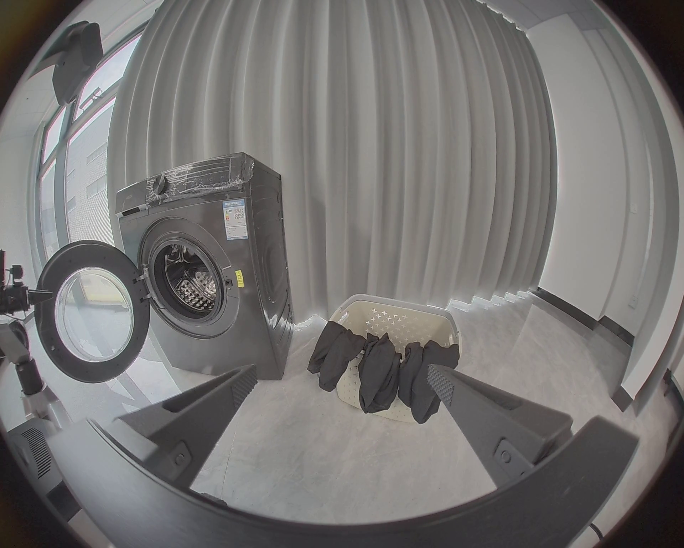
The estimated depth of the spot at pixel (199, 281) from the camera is 77.8cm.
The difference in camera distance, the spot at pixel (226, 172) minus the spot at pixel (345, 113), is -35.4cm.
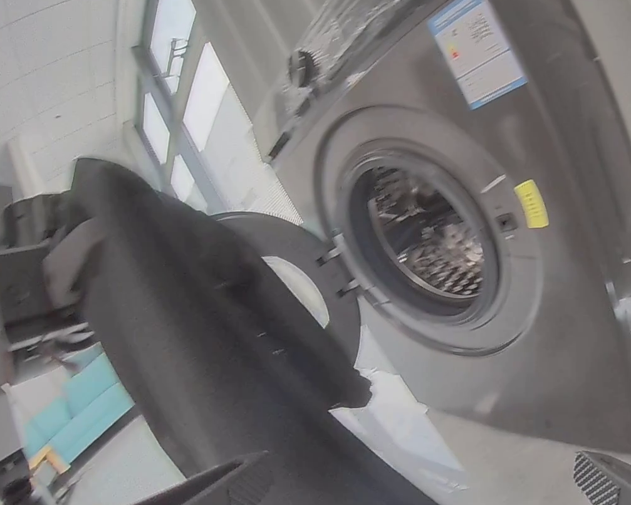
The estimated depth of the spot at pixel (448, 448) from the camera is 61.6cm.
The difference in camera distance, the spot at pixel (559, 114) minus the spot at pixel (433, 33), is -5.3cm.
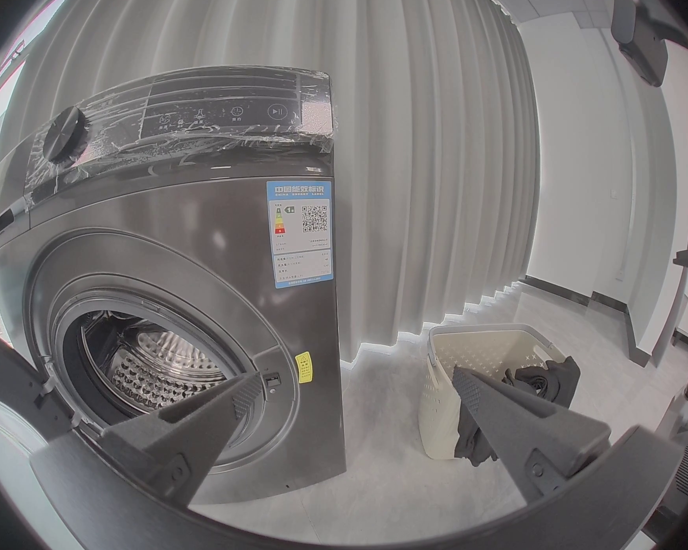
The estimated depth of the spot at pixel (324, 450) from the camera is 35.2cm.
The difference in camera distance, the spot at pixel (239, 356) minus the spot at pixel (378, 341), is -76.3cm.
